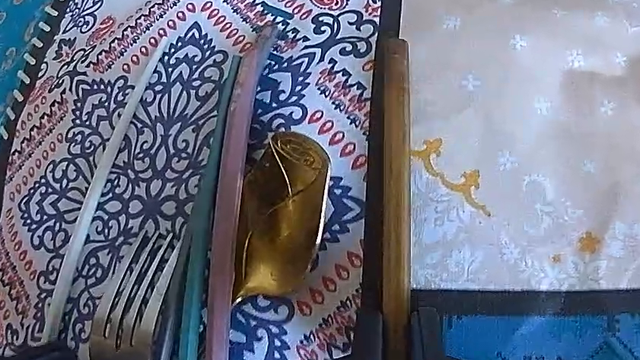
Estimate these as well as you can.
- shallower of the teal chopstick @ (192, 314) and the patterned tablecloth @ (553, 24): teal chopstick
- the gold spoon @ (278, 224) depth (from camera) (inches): 5.1
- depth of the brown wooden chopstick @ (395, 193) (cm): 12.9
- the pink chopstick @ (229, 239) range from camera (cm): 13.0
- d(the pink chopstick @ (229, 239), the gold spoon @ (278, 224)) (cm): 1.6
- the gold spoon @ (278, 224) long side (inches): 1.9
